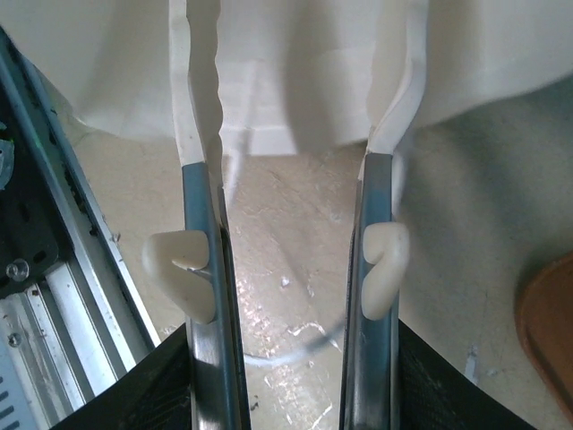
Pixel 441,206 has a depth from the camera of 19.0 centimeters.
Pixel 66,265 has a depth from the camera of 24.3 centimeters.
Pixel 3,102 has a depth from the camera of 26.0 centimeters.
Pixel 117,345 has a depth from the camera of 23.0 centimeters.
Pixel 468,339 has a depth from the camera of 18.3 centimeters.
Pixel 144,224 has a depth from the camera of 23.1 centimeters.
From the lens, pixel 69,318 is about 24.0 centimeters away.
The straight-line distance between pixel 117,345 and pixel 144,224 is 8.2 centimeters.
